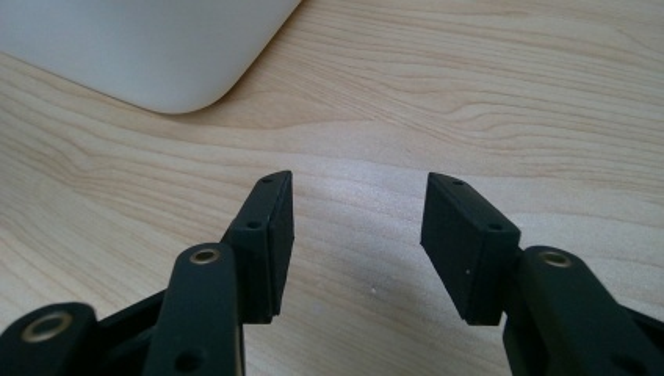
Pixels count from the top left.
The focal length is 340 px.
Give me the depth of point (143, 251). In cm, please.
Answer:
14 cm.
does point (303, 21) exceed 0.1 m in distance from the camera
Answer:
Yes.
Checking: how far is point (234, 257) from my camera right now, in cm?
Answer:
7 cm.
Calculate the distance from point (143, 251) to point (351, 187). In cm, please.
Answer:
9 cm.
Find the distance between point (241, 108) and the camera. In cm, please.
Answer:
17 cm.
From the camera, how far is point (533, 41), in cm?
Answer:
17 cm.
